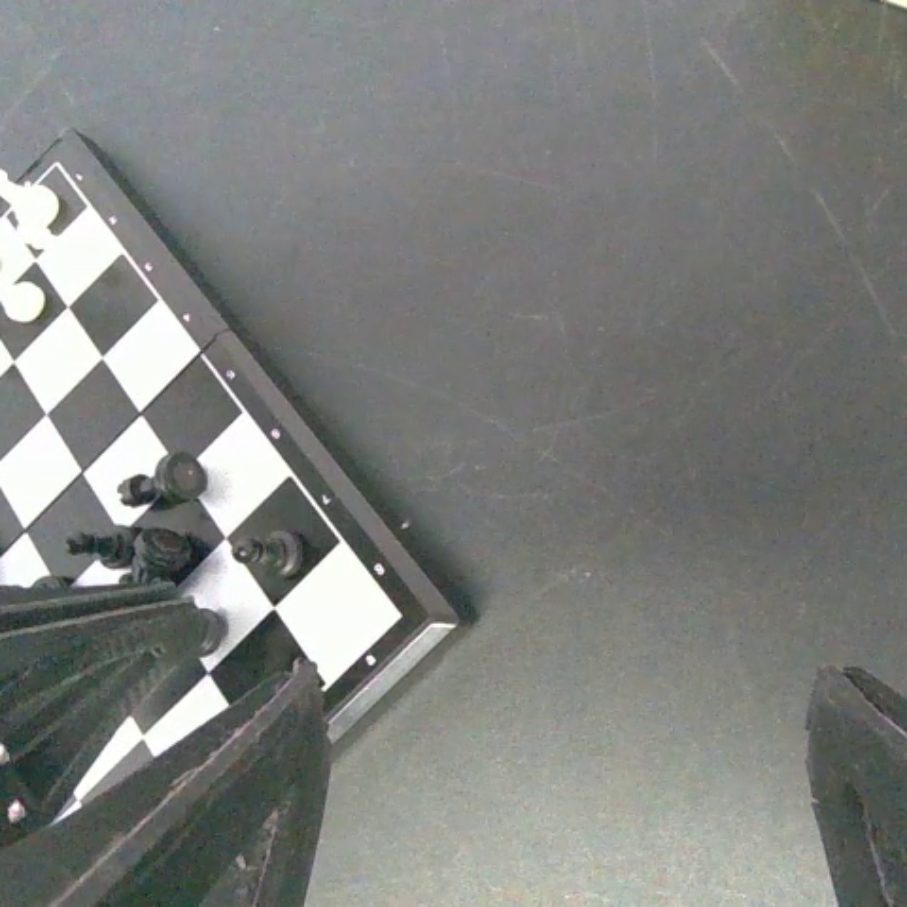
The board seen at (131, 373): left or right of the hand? left
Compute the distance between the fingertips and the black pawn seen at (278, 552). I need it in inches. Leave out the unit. 6.6
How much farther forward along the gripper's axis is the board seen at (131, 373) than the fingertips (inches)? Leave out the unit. 7.5
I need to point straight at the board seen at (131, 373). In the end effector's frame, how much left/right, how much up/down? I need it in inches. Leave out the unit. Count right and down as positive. [-6.4, 0.9]
